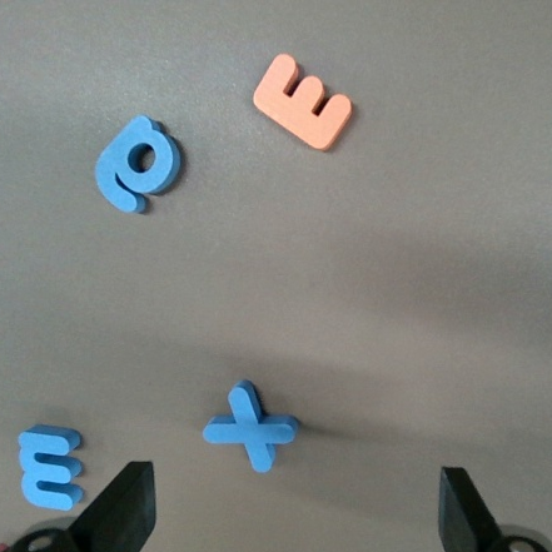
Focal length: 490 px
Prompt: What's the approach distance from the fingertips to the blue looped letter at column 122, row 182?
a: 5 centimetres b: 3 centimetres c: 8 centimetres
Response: b

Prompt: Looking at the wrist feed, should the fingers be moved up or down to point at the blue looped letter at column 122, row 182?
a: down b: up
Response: b

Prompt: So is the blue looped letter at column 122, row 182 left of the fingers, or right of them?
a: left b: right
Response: a

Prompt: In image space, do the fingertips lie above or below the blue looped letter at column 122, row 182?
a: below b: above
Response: a

